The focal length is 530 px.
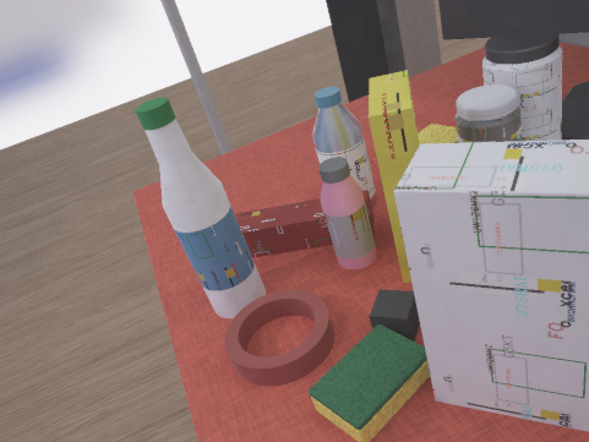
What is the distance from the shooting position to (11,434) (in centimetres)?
176.0

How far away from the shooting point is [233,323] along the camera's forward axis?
1.719ft

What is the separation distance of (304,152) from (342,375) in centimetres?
49.4

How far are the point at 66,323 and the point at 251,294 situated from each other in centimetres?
188.4

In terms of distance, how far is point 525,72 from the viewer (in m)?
0.572

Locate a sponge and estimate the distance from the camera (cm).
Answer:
(371, 382), 41.4 cm

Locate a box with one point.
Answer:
(546, 274)

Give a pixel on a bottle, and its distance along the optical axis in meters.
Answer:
[201, 214], 0.501 meters

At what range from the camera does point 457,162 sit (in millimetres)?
317

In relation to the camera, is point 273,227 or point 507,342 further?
point 273,227

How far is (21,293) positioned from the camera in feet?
8.210

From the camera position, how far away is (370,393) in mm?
405

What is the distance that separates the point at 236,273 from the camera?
1.781ft

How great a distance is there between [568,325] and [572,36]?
2.714 feet

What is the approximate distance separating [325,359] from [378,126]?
213 millimetres

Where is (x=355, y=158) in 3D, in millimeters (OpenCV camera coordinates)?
(72, -73, 628)

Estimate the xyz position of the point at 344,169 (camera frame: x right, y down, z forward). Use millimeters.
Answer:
(50, -51, 527)

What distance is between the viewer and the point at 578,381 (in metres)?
0.333
